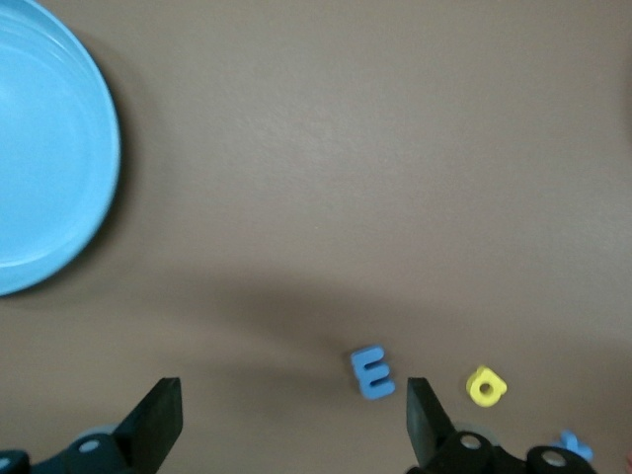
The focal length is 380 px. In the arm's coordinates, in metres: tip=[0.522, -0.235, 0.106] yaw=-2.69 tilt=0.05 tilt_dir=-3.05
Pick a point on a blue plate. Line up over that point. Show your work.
Blue plate: at (49, 149)
Going straight down, the gripper lands at: (298, 310)
Error right in the picture: about -0.165 m
Error up in the picture: about 0.117 m
Picture right, in the arm's axes = (cos(yaw), sin(yaw)) = (cos(-2.69), sin(-2.69)) = (-0.900, -0.436)
Picture up, in the arm's axes = (-sin(yaw), cos(yaw)) = (0.436, -0.900)
Move = error right * picture right + error up * picture up = -0.165 * (-0.900, -0.436) + 0.117 * (0.436, -0.900) = (0.200, -0.033) m
Target = tip + move = (0.522, -0.235) + (0.200, -0.033) = (0.722, -0.268) m
Distance to move = sqrt(0.200^2 + (-0.033)^2) = 0.203 m
Lined up already (within 0.02 m)? 0.203 >= 0.02, so no
